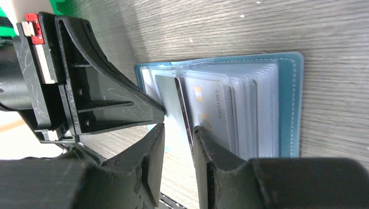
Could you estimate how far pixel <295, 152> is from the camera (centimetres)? 12.6 centimetres
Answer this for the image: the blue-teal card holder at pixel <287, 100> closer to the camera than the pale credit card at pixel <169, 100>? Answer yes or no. yes
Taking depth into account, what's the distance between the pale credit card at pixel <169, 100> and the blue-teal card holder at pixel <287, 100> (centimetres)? 9.2 centimetres
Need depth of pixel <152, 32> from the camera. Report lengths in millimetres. 176 millimetres
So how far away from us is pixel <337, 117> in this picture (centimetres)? 10.8 centimetres
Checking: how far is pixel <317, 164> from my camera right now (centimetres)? 3.4 centimetres
